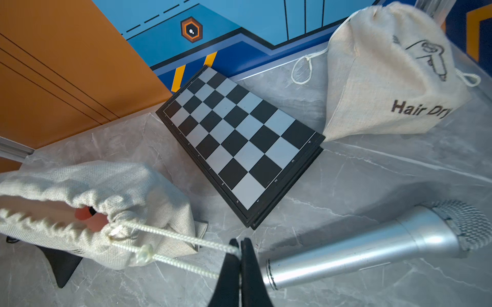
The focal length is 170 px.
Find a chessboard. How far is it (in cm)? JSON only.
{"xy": [250, 146], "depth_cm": 27.5}
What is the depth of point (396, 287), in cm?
18.5
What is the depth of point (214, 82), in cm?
37.1
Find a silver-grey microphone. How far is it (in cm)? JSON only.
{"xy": [444, 228], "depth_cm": 16.0}
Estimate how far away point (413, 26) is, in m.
0.228
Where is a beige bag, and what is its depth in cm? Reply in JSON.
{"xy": [395, 86], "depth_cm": 20.7}
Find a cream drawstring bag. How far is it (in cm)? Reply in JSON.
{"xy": [57, 194], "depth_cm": 14.9}
